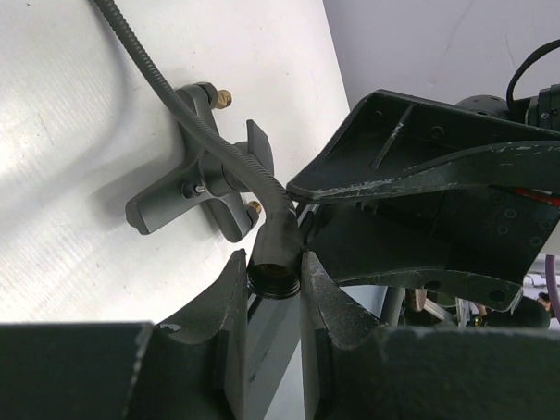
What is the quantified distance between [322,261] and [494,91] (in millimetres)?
729

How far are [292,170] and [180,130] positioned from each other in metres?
0.240

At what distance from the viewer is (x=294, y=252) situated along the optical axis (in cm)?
13.8

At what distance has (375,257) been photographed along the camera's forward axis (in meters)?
0.183

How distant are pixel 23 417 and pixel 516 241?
8.12 inches

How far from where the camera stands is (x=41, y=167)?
10.40 inches

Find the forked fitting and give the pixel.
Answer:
(199, 189)

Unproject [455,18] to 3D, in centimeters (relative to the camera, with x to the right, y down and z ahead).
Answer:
(32.8, -35.6, 67.6)

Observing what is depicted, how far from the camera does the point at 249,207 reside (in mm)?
433

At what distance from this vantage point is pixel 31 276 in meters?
0.257

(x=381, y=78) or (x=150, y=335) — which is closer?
(x=150, y=335)

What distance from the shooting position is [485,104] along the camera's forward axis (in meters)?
0.241

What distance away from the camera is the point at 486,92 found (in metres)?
0.728

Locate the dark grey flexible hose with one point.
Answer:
[159,77]

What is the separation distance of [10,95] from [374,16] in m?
0.682

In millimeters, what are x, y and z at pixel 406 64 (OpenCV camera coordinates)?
(265, -304, 758)

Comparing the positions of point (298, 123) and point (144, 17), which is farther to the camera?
point (298, 123)

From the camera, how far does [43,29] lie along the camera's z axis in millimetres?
267

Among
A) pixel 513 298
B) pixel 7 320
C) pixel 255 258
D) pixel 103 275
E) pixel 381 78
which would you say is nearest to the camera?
pixel 255 258
